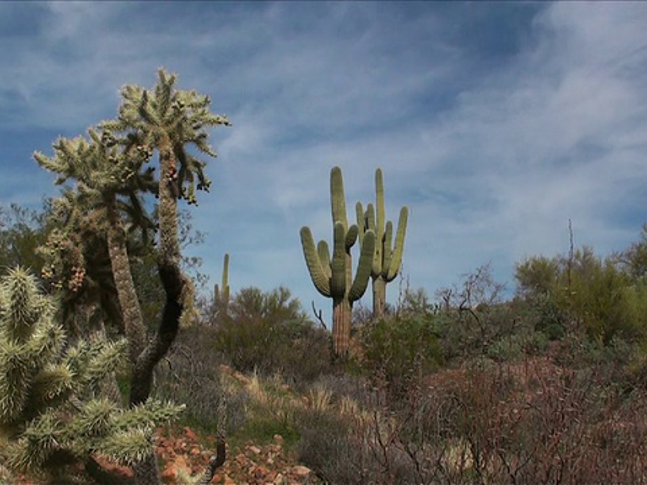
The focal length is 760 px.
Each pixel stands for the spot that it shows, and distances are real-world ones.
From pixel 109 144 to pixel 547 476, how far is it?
17.9ft

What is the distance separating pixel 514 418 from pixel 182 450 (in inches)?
153

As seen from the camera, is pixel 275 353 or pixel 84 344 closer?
pixel 84 344

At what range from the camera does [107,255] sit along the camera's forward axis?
8.49m

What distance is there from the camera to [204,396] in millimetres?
9885

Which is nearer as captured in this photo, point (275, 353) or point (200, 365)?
point (200, 365)

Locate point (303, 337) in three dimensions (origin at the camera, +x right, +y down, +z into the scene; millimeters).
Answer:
(-471, 2297, 18416)

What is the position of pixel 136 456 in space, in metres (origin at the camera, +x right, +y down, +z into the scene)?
(-1.29, 1.47, 5.27)

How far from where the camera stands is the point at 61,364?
5598 mm

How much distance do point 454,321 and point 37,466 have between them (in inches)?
409

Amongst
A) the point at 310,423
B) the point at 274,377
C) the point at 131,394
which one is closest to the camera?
the point at 131,394

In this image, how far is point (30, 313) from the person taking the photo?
5.40 m

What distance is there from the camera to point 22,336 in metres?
5.43

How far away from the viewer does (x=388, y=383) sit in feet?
37.8

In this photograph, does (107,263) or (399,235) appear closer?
(107,263)

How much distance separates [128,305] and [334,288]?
11.6 metres

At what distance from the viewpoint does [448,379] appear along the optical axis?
32.5ft

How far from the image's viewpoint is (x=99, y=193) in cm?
783

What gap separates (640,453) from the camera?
6108 mm

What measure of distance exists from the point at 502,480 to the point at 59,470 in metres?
3.14

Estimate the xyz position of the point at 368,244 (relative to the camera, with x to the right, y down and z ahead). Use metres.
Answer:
(1.11, 0.05, 18.77)

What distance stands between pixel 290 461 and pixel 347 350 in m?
8.52

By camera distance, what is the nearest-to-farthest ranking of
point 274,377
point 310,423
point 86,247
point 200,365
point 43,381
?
1. point 43,381
2. point 86,247
3. point 310,423
4. point 200,365
5. point 274,377
